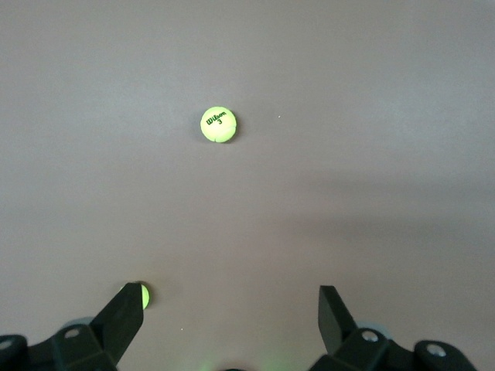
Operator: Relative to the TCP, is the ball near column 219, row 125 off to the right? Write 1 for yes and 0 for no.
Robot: 0
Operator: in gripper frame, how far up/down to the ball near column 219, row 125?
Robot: 0.145 m up
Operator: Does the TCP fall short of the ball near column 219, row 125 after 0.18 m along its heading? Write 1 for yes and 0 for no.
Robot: 1
